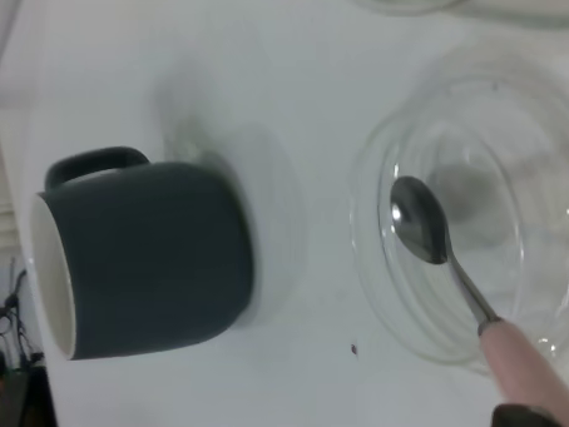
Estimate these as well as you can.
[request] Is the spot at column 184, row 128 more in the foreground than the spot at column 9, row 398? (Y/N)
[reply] Y
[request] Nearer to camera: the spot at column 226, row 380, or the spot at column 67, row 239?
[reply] spot at column 67, row 239
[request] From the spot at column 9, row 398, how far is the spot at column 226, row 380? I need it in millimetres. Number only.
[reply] 1087
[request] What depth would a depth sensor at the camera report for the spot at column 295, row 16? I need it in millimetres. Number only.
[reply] 295
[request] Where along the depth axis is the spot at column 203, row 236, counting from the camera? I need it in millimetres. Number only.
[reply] 341
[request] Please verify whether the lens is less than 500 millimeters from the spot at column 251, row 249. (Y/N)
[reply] Y
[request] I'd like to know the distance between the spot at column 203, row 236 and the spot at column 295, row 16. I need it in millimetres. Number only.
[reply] 104
